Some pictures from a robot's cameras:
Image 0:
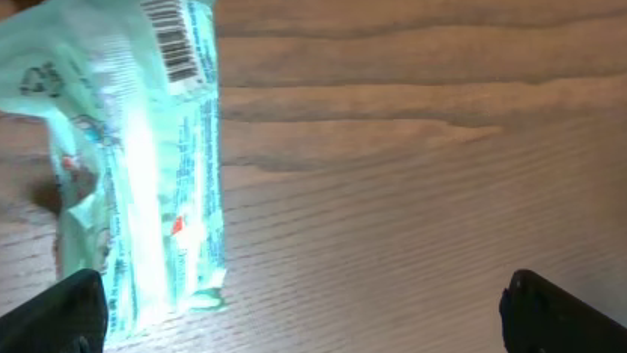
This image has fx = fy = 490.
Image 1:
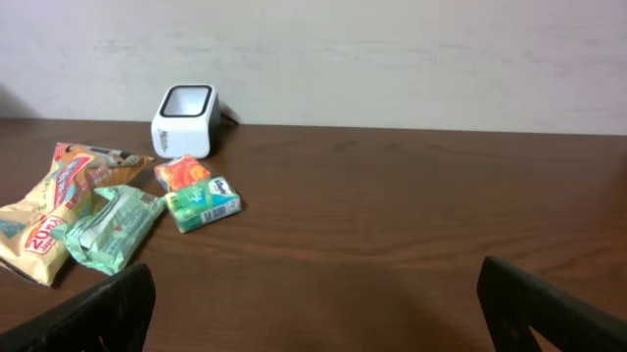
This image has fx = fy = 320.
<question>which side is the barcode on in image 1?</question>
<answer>left</answer>
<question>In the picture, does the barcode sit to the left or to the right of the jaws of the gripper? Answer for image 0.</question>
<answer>left</answer>
